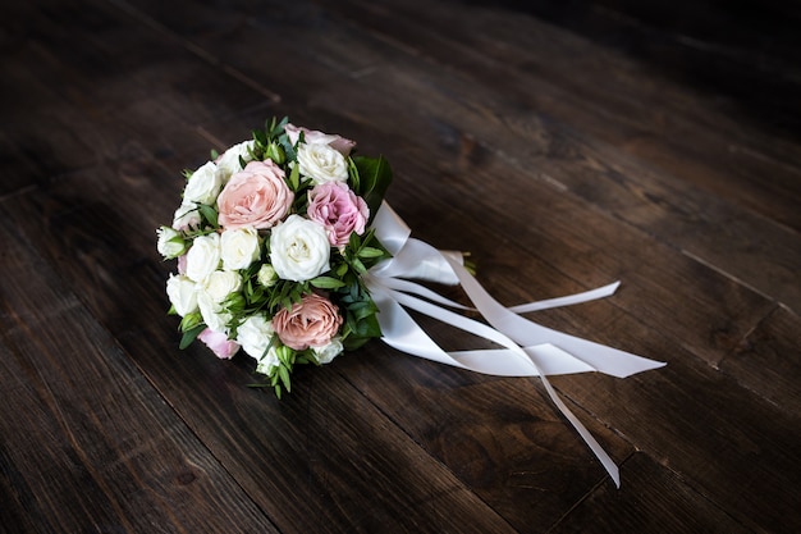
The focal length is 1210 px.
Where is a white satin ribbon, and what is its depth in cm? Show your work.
Position in the image: (500, 320)
Opposite edges: (375, 267), (659, 366)
Apparent span = sqrt((659 - 375)^2 + (366 - 267)^2) = 301 px
Physical span: about 26.3 cm
Distance from the camera = focal length * physical span / apparent span = 1210 * 26.3 / 301 = 105.7 cm
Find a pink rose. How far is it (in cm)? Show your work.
Position in the image: (255, 197)
Opposite edges: (218, 220), (283, 178)
Apparent span = sqrt((283 - 218)^2 + (220 - 178)^2) = 77 px
Physical span: about 6.1 cm
Distance from the camera = focal length * physical span / apparent span = 1210 * 6.1 / 77 = 95.9 cm
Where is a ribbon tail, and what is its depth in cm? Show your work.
Position in the image: (548, 334)
Opposite edges: (448, 260), (663, 365)
Apparent span = sqrt((663 - 448)^2 + (365 - 260)^2) = 239 px
Physical span: about 21.4 cm
Distance from the camera = focal length * physical span / apparent span = 1210 * 21.4 / 239 = 108.3 cm
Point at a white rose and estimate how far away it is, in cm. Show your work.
Position in the image: (300, 249)
Opposite edges: (289, 215), (307, 279)
Apparent span = sqrt((307 - 289)^2 + (279 - 215)^2) = 66 px
Physical span: about 5.1 cm
Distance from the camera = focal length * physical span / apparent span = 1210 * 5.1 / 66 = 93.5 cm
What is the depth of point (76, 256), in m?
1.174
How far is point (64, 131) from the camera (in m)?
1.389
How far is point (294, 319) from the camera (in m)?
0.979
